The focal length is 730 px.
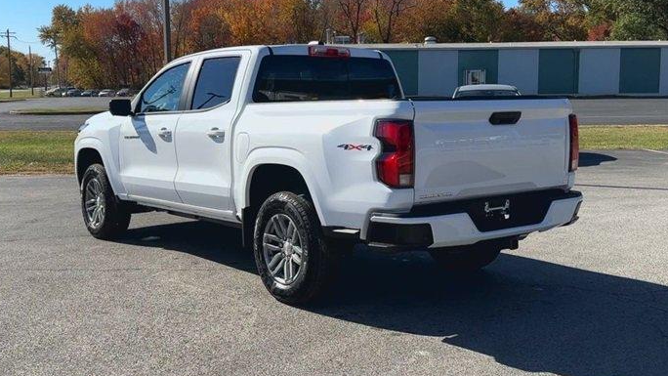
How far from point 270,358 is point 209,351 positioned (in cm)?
41

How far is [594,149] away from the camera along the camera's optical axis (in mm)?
17623

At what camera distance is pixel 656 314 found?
17.4 ft

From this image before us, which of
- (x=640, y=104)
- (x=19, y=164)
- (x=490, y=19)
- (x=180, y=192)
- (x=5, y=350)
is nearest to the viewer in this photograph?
(x=5, y=350)

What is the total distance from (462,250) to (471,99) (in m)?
1.71

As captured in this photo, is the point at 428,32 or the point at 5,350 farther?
the point at 428,32

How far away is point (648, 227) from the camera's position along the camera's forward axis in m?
8.45

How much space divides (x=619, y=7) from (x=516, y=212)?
2669 inches

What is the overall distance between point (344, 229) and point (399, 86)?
99.8 inches

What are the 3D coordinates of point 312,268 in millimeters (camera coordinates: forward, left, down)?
(5257, 156, 572)

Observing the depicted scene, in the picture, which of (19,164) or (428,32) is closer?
(19,164)

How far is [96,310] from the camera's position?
17.9 feet

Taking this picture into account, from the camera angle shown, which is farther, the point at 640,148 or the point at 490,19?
the point at 490,19

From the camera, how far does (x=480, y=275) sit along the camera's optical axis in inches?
256

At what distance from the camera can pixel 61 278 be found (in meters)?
6.37

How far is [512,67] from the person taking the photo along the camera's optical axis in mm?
46065

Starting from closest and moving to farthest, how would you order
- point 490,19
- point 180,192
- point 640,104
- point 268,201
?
point 268,201 < point 180,192 < point 640,104 < point 490,19

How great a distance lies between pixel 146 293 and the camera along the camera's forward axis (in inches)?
232

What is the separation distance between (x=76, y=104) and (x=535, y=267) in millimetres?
55759

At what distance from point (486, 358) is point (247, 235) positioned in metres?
2.36

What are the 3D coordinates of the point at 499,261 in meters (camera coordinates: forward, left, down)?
(7.06, -1.60, 0.71)

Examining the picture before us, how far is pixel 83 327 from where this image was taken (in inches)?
199

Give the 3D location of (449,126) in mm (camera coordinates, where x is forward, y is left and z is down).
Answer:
(4807, -765, -407)
